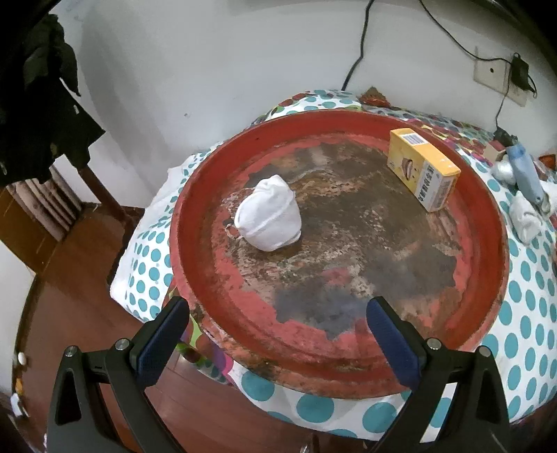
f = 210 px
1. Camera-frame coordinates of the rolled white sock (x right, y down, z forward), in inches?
(-0.2, -0.5, 6.1)
